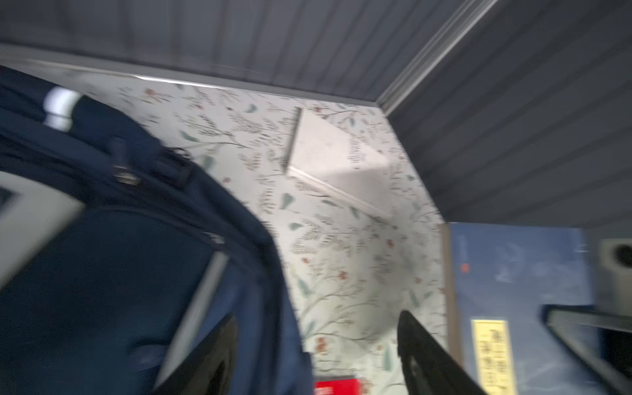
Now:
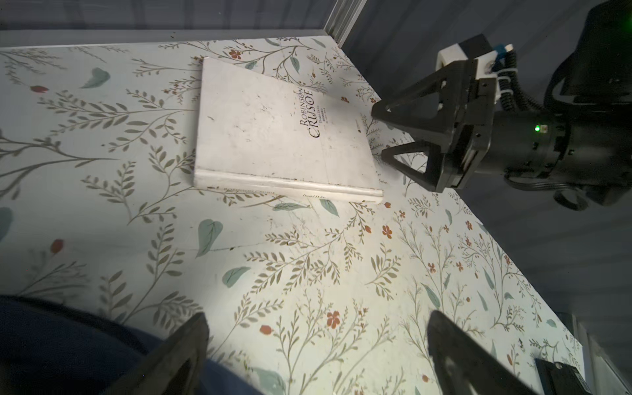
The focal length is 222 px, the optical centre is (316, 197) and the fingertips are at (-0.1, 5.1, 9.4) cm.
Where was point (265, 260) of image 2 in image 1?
[312, 226]
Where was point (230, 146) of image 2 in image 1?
[307, 159]
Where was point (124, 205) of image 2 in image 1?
[253, 172]
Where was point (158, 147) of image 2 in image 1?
[271, 149]
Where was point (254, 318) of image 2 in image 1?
[300, 252]
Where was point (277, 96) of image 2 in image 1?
[337, 139]
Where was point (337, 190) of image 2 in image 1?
[362, 203]
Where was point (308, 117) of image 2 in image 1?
[353, 155]
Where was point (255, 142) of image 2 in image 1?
[321, 161]
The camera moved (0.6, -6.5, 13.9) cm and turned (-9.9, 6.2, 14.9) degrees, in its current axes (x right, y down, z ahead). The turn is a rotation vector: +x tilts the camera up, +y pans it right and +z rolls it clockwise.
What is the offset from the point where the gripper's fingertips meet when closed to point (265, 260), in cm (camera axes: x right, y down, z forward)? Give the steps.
Same point in image 1: (312, 226)
Lens distortion: small
With the camera's turn undone = (312, 226) rotated by (9.9, -6.2, -14.9) degrees = (291, 191)
Shift in y = 191 - 260 = -69 px
Pixels from centre = 191 - 197 = -6 px
Depth = (focal length * move down - pixels from centre * move ahead) / shift = (222 * (-6.5) - (-6) * 13.9) / (-69) = (-1443 - (-83.4)) / (-69) = -1359.6 / (-69) = 19.7 cm
Right of the camera ≈ -4.5 cm
Down from the camera ≈ 5.3 cm
Offset = (right, down, depth) - fingertips = (-4.5, 5.3, 19.7) - (-0.1, 5.1, 9.4) = (-4.4, 0.2, 10.3) cm
Between the fingers? no
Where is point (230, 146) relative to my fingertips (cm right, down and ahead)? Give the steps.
Same point in image 1: (307, 159)
Lens distortion: small
With the camera's turn undone = (307, 159) rotated by (9.9, -6.2, -14.9) degrees = (267, 125)
Shift in x = 267 - 230 = 37 px
Pixels from centre = 267 - 316 = -49 px
Depth = (focal length * move right - pixels from centre * move ahead) / shift = (222 * 0.6 - (-49) * 13.9) / 37 = (133.2 - (-681.1)) / 37 = 814.3 / 37 = 22.0 cm
Right of the camera ≈ -8.5 cm
Down from the camera ≈ -4.7 cm
Offset = (right, down, depth) - fingertips = (-8.5, -4.7, 22.0) - (-0.1, 5.1, 9.4) = (-8.4, -9.8, 12.6) cm
Between the fingers? no
